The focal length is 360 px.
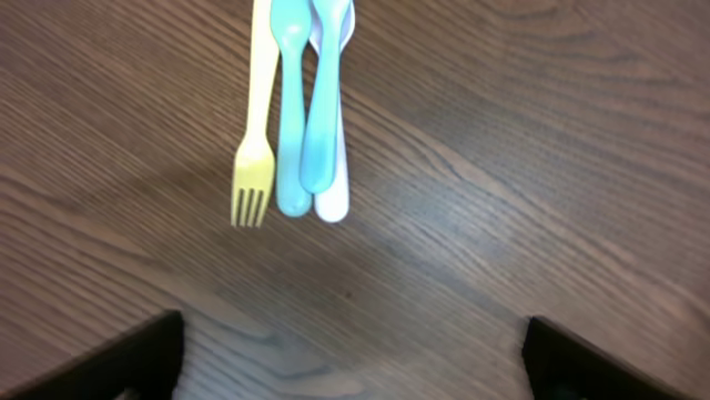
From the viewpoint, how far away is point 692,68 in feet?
0.798

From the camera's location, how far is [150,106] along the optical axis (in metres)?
0.234

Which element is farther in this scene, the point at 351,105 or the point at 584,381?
the point at 351,105

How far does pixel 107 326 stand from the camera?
0.229 metres

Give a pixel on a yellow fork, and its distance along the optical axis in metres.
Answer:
(255, 167), 0.227 metres

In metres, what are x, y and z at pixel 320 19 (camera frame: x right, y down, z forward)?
(-0.023, -0.114, 0.224)

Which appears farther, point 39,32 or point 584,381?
point 39,32

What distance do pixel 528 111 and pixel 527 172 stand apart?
41 mm

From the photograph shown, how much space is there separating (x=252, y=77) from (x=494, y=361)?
241mm

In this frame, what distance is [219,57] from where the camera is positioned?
0.236 meters

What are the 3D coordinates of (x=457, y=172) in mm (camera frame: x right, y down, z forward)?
(67, -19, 237)

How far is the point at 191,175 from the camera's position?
23.3cm

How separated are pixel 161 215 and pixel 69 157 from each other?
71mm

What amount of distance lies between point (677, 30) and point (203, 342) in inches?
14.93

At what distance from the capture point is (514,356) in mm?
234

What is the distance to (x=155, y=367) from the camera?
0.079 meters

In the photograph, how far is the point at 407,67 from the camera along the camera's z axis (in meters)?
0.239
